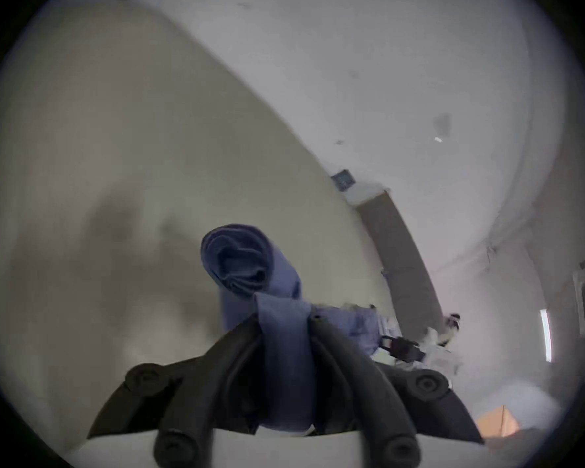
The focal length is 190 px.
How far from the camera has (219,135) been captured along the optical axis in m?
0.346

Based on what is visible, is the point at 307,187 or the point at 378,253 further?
the point at 378,253

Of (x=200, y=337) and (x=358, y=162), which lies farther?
(x=358, y=162)

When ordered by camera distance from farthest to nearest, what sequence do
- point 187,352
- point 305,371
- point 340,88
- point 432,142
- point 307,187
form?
point 432,142, point 340,88, point 307,187, point 187,352, point 305,371

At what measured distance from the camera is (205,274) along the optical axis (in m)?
0.210

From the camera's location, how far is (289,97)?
33.06 inches

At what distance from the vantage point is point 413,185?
145.7 centimetres

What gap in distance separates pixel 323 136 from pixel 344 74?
0.416 meters

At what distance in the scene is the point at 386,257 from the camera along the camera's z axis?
1.141 meters

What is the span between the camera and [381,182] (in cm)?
140.8

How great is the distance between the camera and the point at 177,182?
220 millimetres

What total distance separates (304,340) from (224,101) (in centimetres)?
59.3

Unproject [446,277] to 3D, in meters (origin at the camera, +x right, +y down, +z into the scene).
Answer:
(3.070, 0.880, 2.835)

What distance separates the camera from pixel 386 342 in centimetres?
38.3

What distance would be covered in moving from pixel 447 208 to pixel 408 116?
1.497 meters

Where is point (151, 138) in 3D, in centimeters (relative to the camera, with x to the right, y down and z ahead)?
(-20.7, -13.9, 19.8)

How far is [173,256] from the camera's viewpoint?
0.184m

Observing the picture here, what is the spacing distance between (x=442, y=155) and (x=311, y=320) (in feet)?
5.992

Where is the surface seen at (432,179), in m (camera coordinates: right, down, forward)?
(1.323, -0.506, 1.395)

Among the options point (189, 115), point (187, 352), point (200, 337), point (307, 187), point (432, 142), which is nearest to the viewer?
point (187, 352)

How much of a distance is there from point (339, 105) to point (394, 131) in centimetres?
44.8

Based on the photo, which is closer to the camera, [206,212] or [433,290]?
[206,212]

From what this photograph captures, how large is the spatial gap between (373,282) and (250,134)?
0.845m
